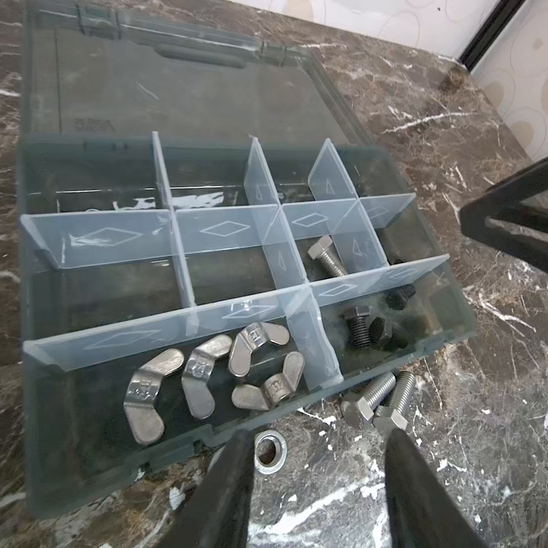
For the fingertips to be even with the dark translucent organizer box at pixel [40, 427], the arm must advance 3.6 cm.
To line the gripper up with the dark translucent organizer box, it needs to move 12.6 cm to the left.
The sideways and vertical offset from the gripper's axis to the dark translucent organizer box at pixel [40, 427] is 12.6 cm to the left and 3.4 cm down.
